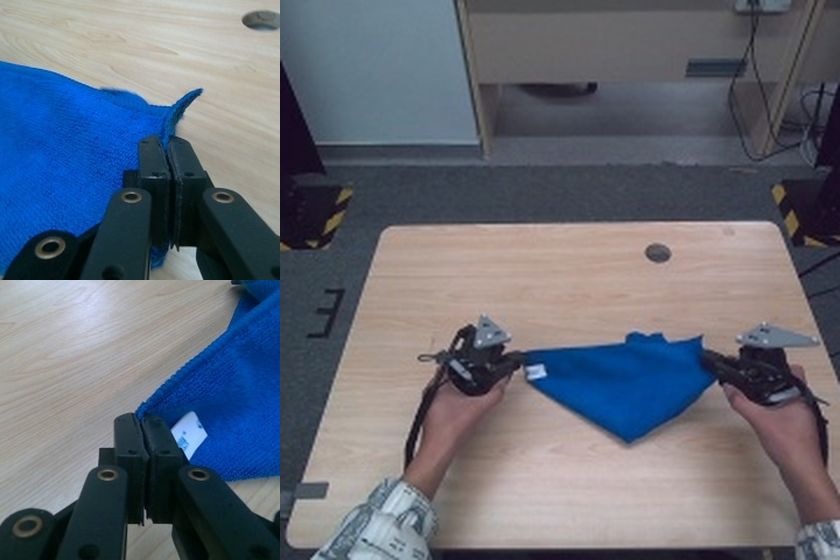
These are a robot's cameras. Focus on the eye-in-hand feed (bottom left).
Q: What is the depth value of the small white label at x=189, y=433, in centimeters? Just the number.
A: 11.8
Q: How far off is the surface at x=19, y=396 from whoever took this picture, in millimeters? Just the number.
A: 162
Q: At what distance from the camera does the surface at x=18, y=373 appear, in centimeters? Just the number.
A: 17.1
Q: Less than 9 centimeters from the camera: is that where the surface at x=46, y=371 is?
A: no
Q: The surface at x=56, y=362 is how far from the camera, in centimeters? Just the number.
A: 17.9
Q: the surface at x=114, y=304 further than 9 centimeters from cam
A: yes
